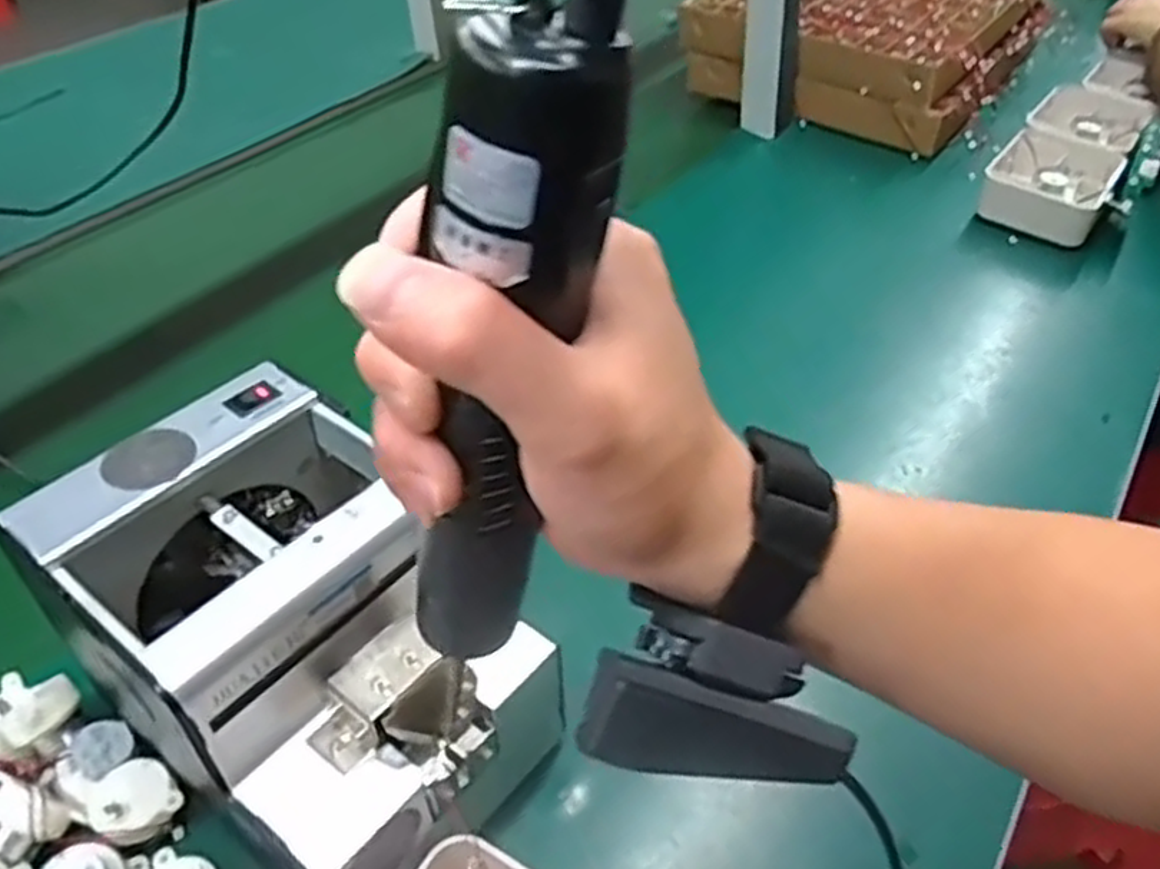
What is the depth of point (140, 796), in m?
0.386
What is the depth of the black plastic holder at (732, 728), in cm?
25.4
